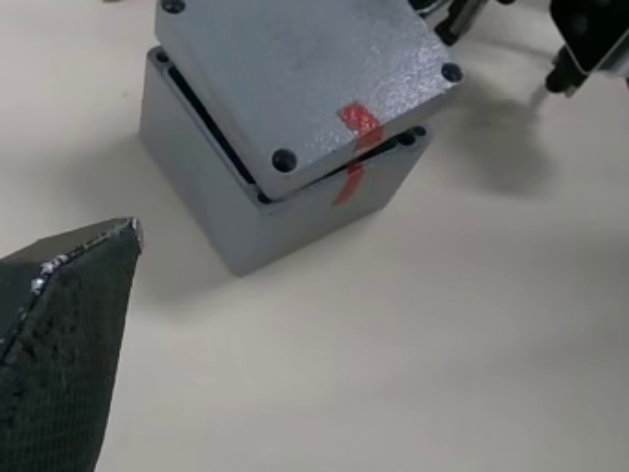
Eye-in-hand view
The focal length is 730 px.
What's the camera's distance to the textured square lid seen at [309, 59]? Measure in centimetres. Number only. 21.9
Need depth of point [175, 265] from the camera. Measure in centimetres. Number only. 23.9
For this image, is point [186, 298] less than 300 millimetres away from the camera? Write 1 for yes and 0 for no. 1
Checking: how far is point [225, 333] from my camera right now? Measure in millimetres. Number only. 231
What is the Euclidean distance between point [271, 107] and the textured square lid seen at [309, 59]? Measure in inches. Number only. 0.9
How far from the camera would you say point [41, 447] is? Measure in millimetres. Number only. 71
